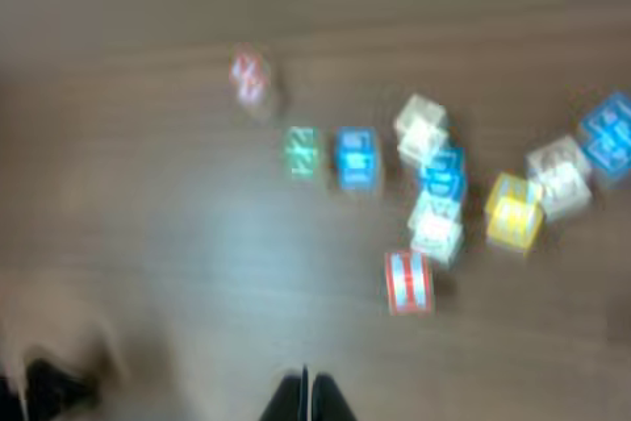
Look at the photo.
which way sideways does the blue block seen at column 358, row 159 need to go in the picture to line up with the gripper?
left
Compared with the red-edged block seen at column 408, row 265, is the green block seen at column 303, row 142 on the right or the left in the picture?
left
Which vertical direction in the image is the red-edged block seen at column 408, row 265 from the green block seen at column 303, row 142? Answer up or down.
down
The red-edged block seen at column 408, row 265 remains still. In the picture, must the blue block seen at column 358, row 159 travel down or up to get to it?
down
